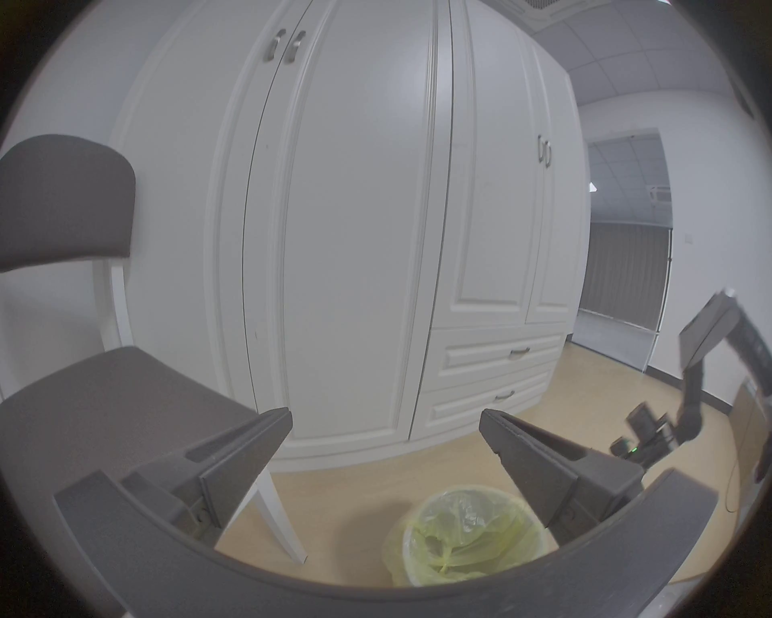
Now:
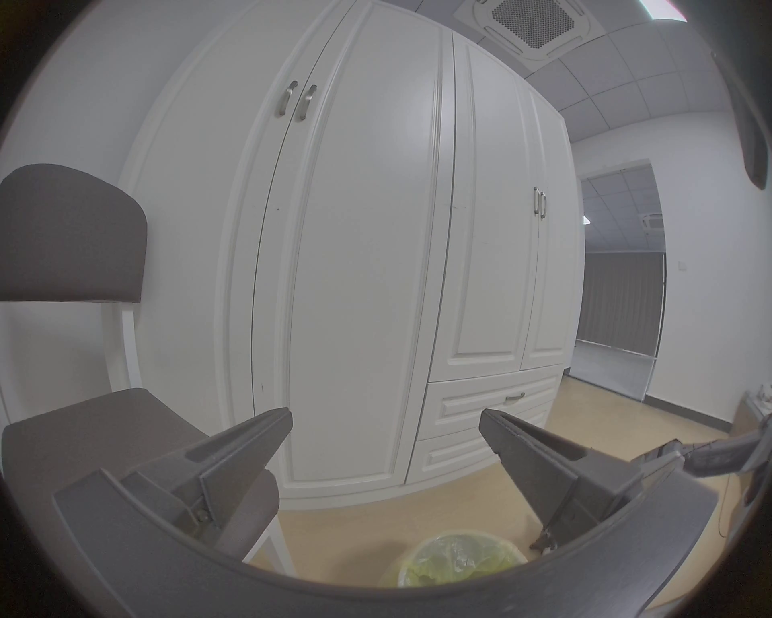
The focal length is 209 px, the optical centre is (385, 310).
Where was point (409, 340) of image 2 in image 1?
[409, 283]
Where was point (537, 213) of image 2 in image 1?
[542, 160]
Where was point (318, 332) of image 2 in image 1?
[312, 274]
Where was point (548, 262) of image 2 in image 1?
[554, 213]
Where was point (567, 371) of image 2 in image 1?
[570, 337]
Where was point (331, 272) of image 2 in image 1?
[324, 210]
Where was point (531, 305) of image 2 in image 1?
[536, 256]
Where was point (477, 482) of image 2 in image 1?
[481, 440]
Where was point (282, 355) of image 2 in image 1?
[275, 299]
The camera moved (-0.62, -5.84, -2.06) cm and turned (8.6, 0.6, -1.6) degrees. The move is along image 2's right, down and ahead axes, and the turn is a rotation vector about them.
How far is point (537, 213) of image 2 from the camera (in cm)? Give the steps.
Match in image 1: (542, 160)
Lens distortion: too large to triangulate
Estimated depth ≈ 59.0 cm
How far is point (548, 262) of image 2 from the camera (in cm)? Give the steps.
Match in image 1: (554, 213)
Lens distortion: too large to triangulate
Estimated depth ≈ 64.2 cm
